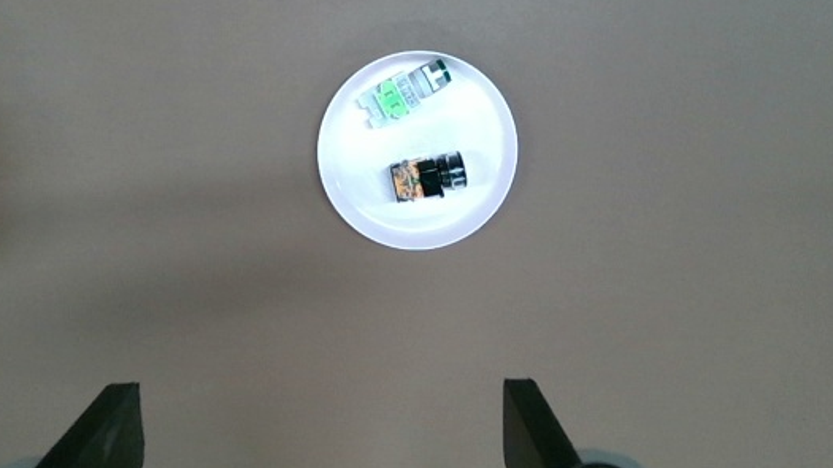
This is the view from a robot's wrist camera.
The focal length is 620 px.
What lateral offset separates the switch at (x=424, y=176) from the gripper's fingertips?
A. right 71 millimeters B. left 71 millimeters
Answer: A. right 71 millimeters
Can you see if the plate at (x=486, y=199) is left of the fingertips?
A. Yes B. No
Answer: B. No
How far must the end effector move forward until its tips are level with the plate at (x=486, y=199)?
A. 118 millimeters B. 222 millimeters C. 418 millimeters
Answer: C. 418 millimeters
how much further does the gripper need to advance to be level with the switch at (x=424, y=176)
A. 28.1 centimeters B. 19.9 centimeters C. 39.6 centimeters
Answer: C. 39.6 centimeters
